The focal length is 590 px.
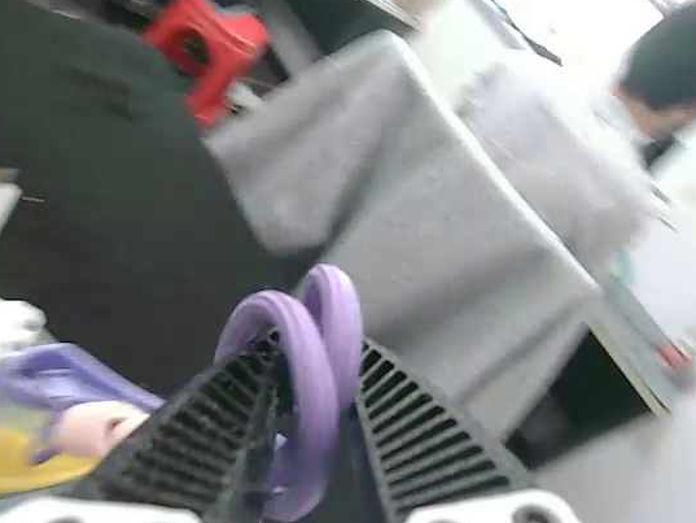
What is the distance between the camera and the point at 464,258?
2.386 ft

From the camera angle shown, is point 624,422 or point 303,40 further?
point 303,40

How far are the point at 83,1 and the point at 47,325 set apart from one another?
1.728 metres

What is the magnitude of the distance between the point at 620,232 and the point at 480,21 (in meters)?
1.418

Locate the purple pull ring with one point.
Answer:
(302, 384)

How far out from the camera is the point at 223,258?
639mm

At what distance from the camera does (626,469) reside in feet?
5.573

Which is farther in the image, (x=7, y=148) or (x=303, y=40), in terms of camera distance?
(x=303, y=40)

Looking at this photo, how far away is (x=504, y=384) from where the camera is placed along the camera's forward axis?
2.406 ft

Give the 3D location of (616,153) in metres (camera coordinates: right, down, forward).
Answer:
(0.411, -0.165, 0.893)

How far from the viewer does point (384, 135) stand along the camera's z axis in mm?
772

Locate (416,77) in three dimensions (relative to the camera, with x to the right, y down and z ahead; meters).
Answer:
(0.087, -0.233, 0.733)

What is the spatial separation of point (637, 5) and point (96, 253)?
2.048 meters

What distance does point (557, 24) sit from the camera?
82.70 inches

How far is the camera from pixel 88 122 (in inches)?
24.41

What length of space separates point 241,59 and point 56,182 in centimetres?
119.8

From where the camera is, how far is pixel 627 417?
1.616m

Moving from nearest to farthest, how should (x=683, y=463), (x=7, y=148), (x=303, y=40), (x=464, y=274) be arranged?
1. (x=7, y=148)
2. (x=464, y=274)
3. (x=683, y=463)
4. (x=303, y=40)
